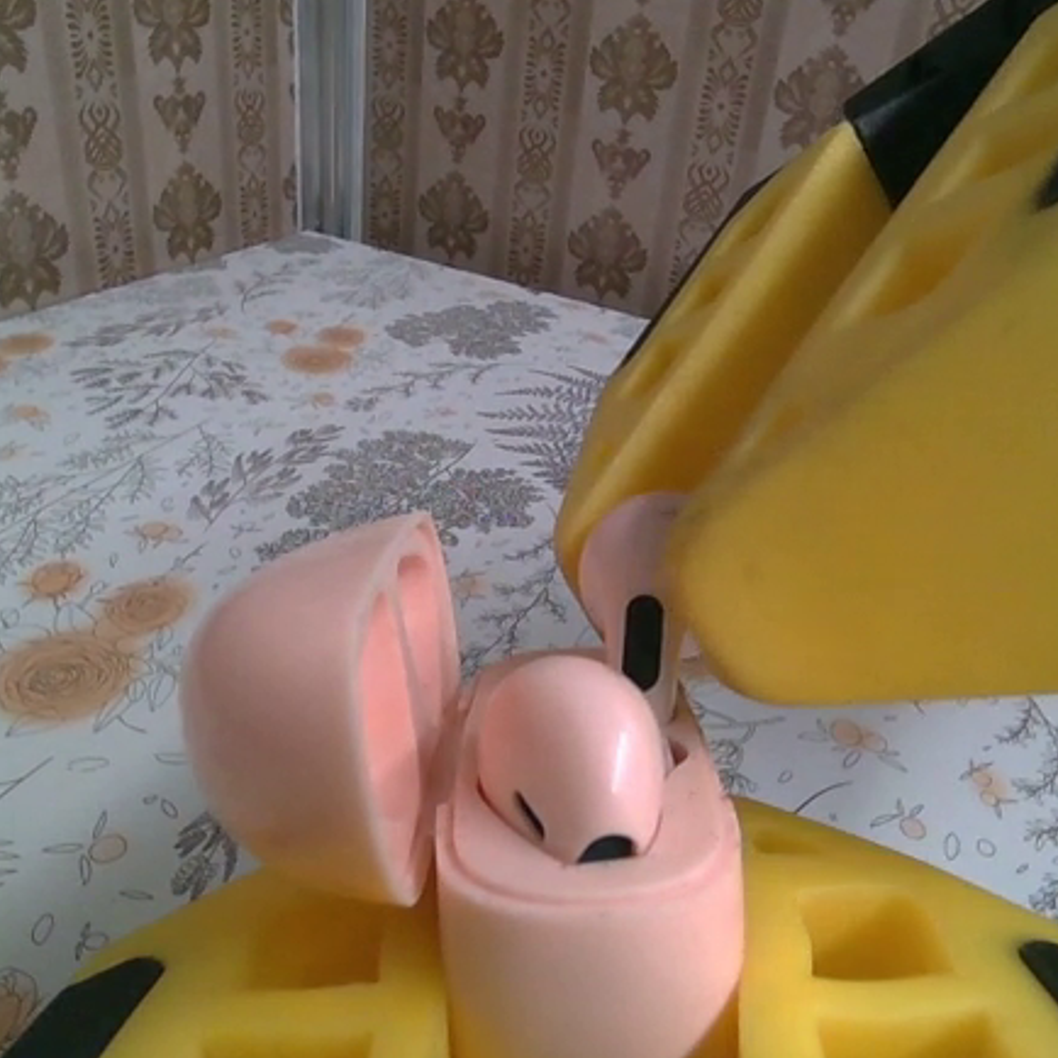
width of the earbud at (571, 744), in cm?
1.3 centimetres
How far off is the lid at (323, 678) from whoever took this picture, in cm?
5.5 centimetres
